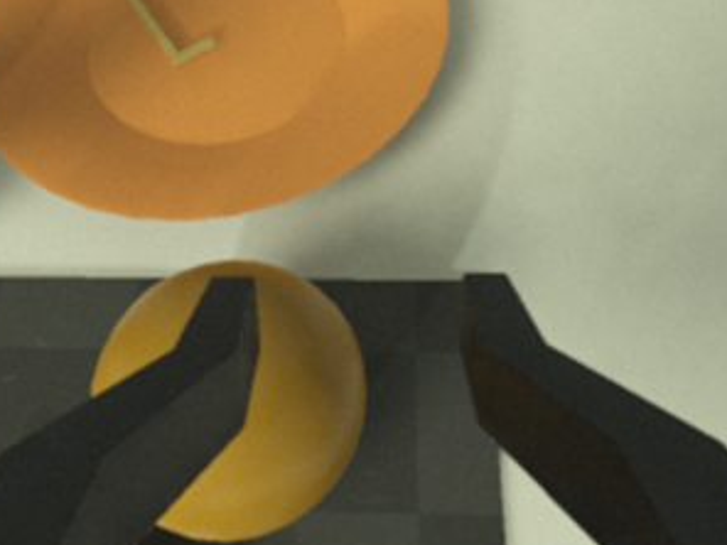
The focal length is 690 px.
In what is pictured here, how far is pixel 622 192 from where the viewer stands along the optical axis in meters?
0.240

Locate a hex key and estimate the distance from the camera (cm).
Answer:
(163, 38), 26.2 cm

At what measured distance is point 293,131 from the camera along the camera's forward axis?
24.4 cm

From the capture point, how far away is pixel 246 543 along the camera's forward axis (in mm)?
198

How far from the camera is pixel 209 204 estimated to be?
22.1cm

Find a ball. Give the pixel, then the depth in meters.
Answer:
(286,398), 0.151 meters

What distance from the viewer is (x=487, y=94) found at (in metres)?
0.258
